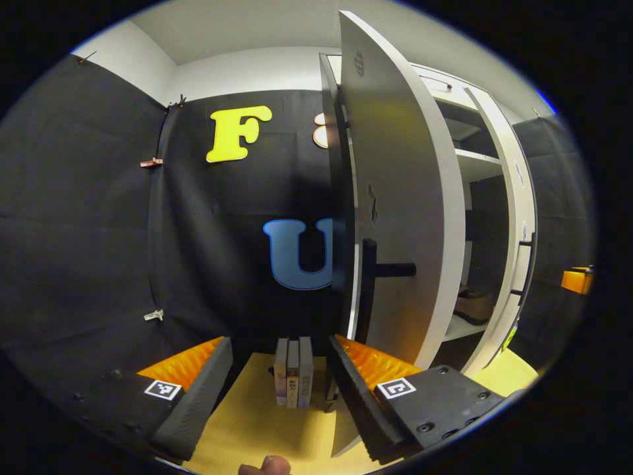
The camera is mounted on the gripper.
depth at pixel [184, 252]:
0.72 m
pixel [282, 245] to pixel [184, 252] straight line:
0.40 m
estimated depth of pixel [188, 204]:
0.72 m
closer to viewer pixel [122, 278] vs pixel [167, 114]:
Pixel [122, 278]
camera depth of pixel [282, 245]:
0.82 m
closer to viewer pixel [267, 138] vs pixel [128, 361]:
Pixel [128, 361]
